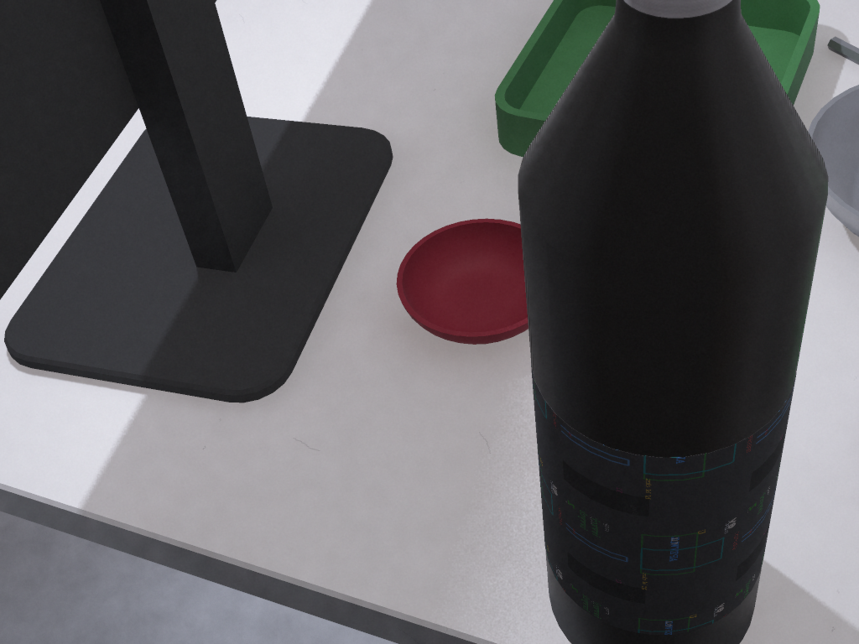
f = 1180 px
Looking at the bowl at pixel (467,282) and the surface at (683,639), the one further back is the bowl at pixel (467,282).
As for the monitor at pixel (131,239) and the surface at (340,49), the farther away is the surface at (340,49).
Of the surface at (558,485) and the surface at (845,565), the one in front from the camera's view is the surface at (558,485).
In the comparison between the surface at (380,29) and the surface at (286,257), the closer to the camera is the surface at (286,257).
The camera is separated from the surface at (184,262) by 67.0 cm.
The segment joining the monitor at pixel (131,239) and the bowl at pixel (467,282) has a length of 20.3 cm.
